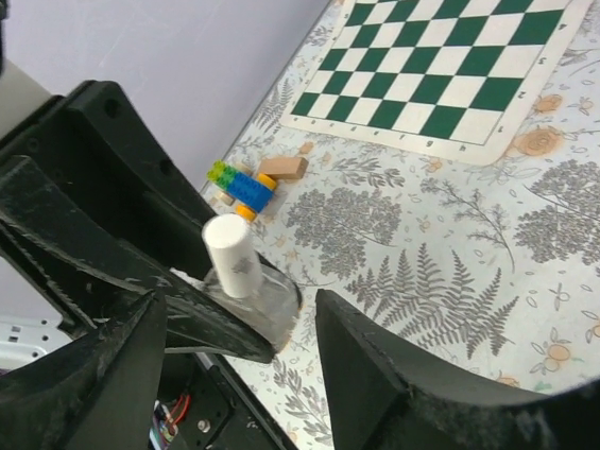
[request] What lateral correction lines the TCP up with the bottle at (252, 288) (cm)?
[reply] Right: 0.4 centimeters
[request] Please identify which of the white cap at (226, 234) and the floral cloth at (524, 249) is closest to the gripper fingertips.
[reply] The white cap
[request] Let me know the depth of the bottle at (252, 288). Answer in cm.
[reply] Around 17.0 centimeters
